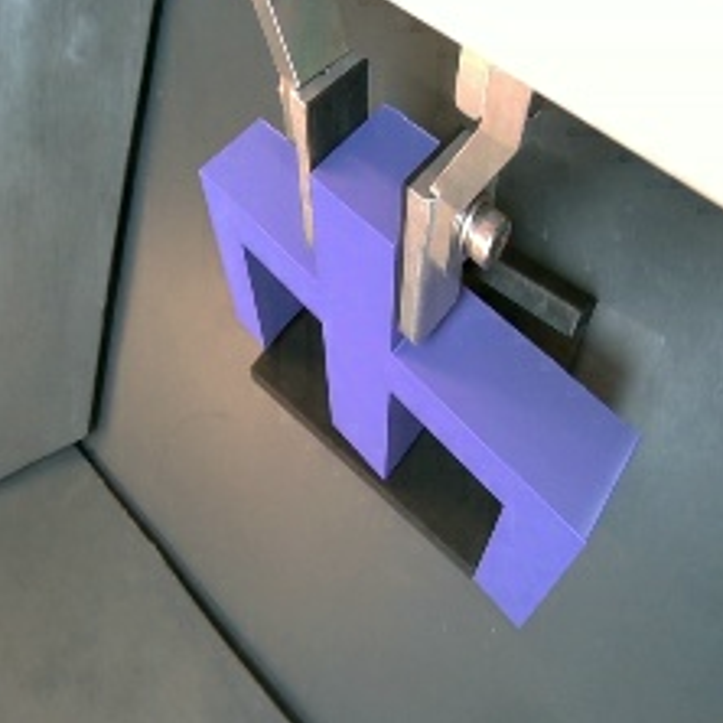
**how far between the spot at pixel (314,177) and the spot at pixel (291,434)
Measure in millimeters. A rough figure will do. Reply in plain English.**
The distance is about 158 millimetres.

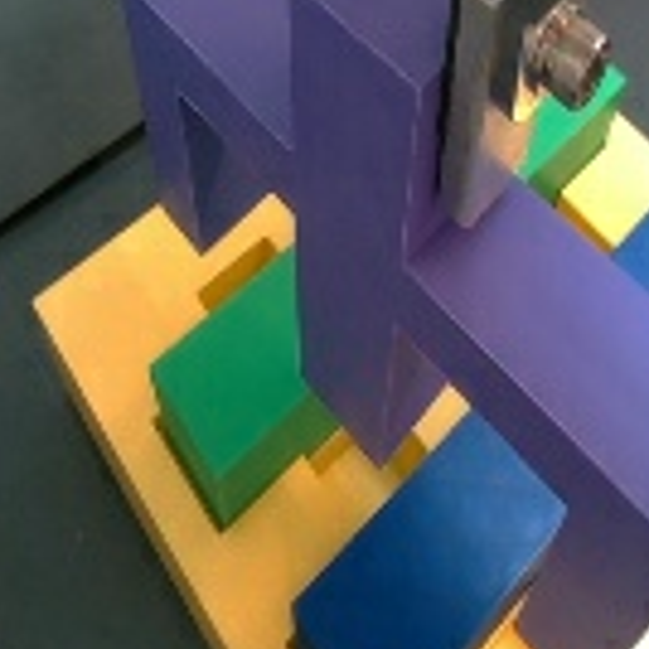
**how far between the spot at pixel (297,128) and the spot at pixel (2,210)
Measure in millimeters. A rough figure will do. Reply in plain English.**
The distance is about 253 millimetres.

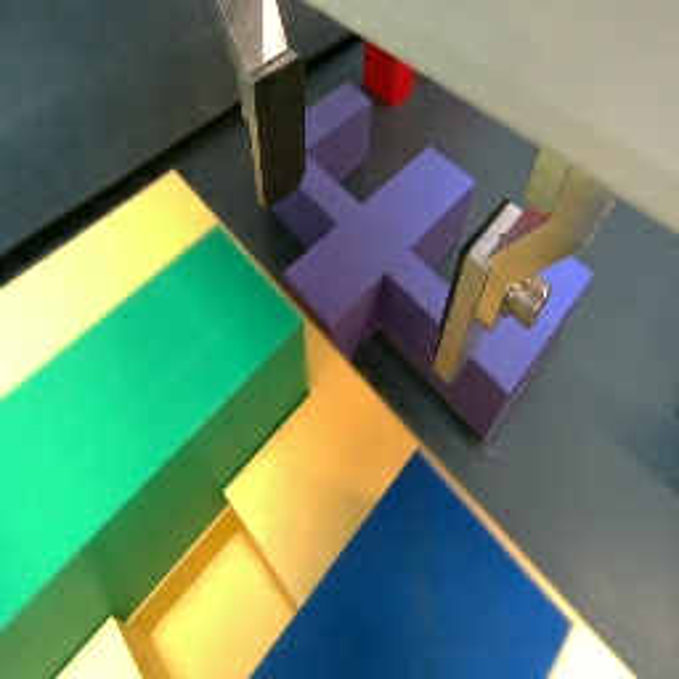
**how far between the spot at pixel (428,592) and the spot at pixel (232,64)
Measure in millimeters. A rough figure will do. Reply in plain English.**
The distance is about 269 millimetres.

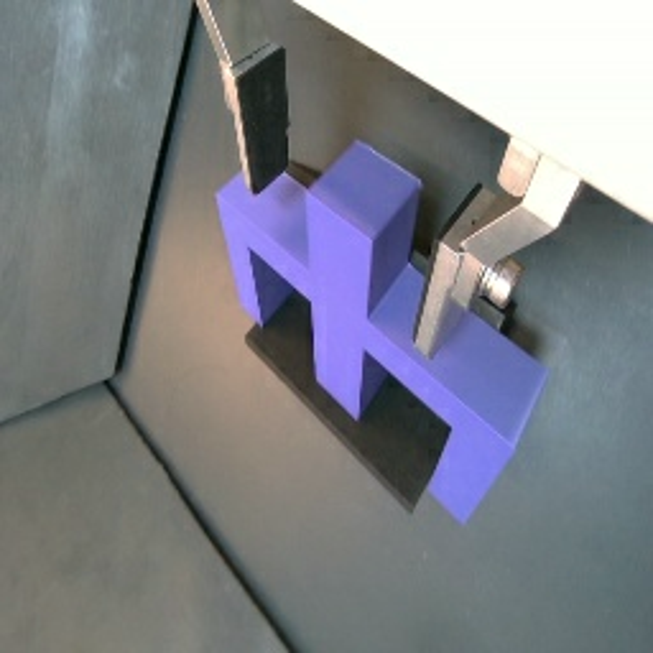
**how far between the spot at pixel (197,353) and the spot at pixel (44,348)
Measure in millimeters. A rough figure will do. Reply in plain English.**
The distance is about 153 millimetres.

